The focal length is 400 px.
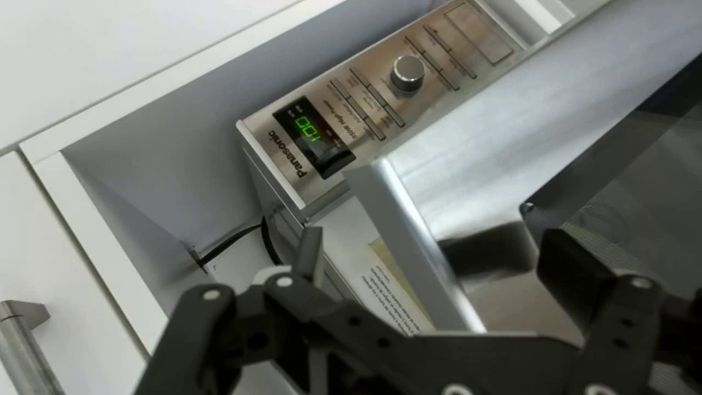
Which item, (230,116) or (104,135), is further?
(230,116)

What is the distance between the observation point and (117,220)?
0.960ft

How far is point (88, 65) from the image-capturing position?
31.0 cm

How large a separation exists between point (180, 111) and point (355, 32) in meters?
0.184

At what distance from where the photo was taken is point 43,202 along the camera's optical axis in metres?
0.266

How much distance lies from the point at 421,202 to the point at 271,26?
0.247 metres

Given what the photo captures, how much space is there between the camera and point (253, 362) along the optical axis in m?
0.115

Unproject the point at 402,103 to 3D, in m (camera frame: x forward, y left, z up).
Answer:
(0.332, -0.040, 0.079)

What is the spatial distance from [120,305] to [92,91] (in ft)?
0.541

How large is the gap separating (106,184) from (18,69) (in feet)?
0.335

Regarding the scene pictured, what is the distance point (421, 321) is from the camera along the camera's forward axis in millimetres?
312

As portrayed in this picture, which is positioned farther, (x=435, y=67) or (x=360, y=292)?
(x=435, y=67)

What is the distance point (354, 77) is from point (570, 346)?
0.923 ft

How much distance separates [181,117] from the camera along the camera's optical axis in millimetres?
332

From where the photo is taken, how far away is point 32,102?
29.4 centimetres

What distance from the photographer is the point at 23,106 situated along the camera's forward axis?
293 mm

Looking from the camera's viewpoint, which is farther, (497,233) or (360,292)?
(360,292)

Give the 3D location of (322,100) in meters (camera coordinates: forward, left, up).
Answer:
(0.324, 0.026, 0.079)

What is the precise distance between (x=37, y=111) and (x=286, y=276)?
0.287 metres

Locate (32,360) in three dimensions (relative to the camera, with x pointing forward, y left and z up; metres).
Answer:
(0.215, 0.172, -0.087)

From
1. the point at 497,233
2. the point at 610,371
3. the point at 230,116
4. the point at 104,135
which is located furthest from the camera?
the point at 230,116

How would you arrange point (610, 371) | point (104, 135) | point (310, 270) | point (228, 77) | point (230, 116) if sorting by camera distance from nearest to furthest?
point (610, 371), point (310, 270), point (104, 135), point (228, 77), point (230, 116)

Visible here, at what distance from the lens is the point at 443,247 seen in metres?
0.158
